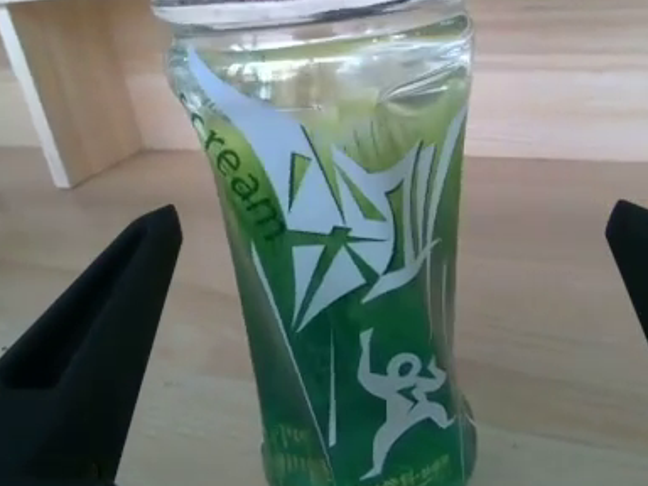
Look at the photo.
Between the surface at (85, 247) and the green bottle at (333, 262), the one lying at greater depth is the surface at (85, 247).
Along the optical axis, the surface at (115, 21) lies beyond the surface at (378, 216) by 0.393 m.
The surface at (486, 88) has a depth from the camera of 0.407 m.
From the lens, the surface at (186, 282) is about 0.346 m away.
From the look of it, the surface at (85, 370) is 0.081 m from the camera.
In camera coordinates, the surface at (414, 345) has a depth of 0.131 m.
